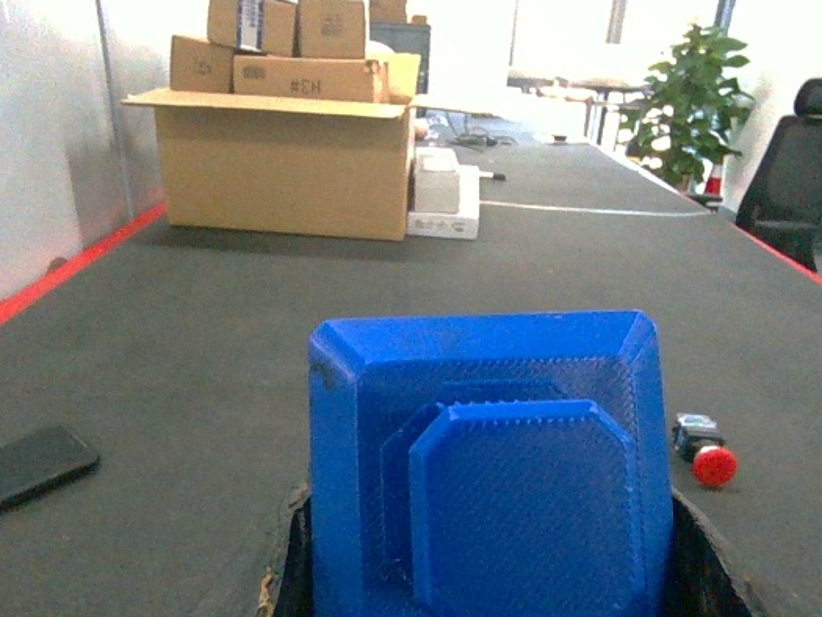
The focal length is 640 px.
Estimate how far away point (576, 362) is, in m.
0.077
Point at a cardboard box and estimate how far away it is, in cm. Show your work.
Position in the image: (255, 21)
Edges: (209, 17), (295, 25)
Span in the image = √((295 - 209)² + (25 - 17)²) = 86 px
Actual span ≈ 15.1 cm
Depth = focal length × actual span / span in the image = 640 × 15.1 / 86 = 112.4 cm
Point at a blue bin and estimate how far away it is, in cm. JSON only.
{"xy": [492, 483], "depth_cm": 7.0}
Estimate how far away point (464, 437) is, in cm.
6.9
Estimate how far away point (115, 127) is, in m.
1.173
